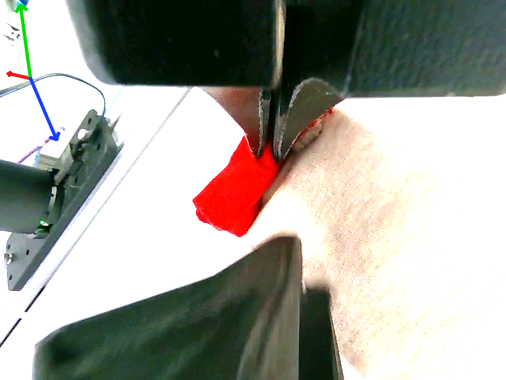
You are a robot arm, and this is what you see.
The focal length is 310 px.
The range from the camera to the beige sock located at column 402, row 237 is 0.117 metres.
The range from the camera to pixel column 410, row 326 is 0.108 metres.
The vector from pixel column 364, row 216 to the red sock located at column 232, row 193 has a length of 0.058 metres.
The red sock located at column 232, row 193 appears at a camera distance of 0.144 metres.
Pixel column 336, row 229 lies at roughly 0.130 metres from the camera.
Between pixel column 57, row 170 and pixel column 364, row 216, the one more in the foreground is pixel column 364, row 216.
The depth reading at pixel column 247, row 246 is 0.164 metres.
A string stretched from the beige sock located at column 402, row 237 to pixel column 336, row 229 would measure 0.026 metres.
